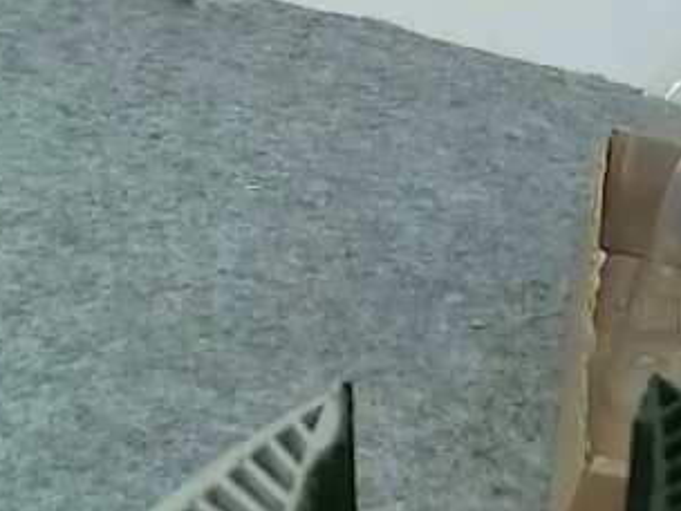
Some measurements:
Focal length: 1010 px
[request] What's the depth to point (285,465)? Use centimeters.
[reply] 11.2 cm
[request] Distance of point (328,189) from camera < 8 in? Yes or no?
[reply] no
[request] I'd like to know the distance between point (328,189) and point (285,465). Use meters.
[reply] 0.278 m
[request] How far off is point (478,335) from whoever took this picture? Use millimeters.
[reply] 335 mm
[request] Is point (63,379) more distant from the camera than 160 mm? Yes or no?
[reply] yes
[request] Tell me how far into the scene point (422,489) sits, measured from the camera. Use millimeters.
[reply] 286 mm
